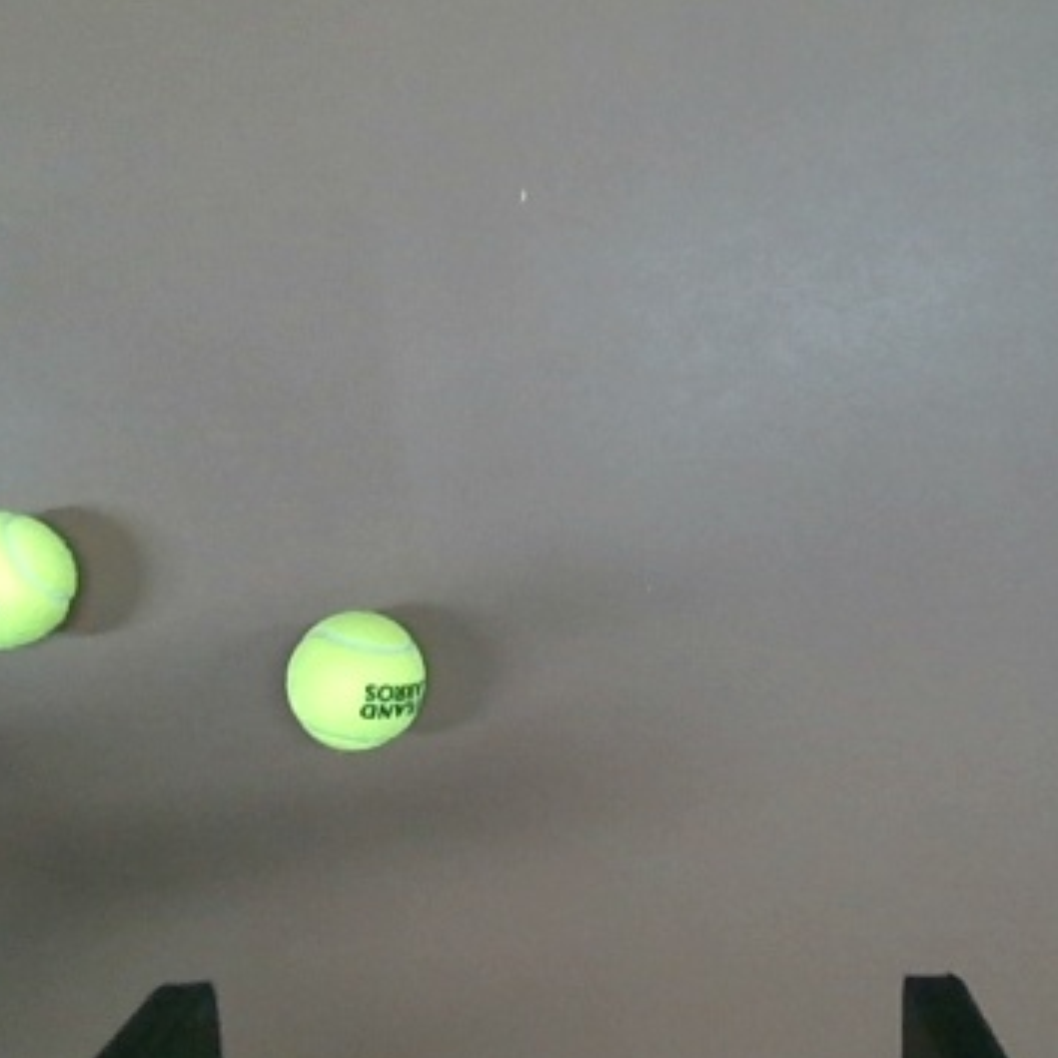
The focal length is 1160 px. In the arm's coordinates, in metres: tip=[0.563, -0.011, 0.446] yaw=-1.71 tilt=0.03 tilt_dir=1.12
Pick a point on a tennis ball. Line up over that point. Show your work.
Tennis ball: at (355, 669)
Spot straight below the gripper: (632, 599)
Gap right in the image ≈ -0.133 m
Gap up in the image ≈ -0.026 m
Image right, in the arm's axes = (cos(yaw), sin(yaw)) = (cos(-1.71), sin(-1.71)) = (-0.139, -0.990)
Image up, in the arm's axes = (-sin(yaw), cos(yaw)) = (0.990, -0.139)
Move = gap right × image right + gap up × image up = -0.133 × (-0.139, -0.990) + (-0.026) × (0.990, -0.139) = (-0.007, 0.135) m
Goal = tip + move = (0.563, -0.011) + (-0.007, 0.135) = (0.556, 0.124) m
Length of the move = √((-0.007)² + 0.135²) = 0.135 m
Lined up before the move (within 0.02 m)? 0.135 ≥ 0.02, so no
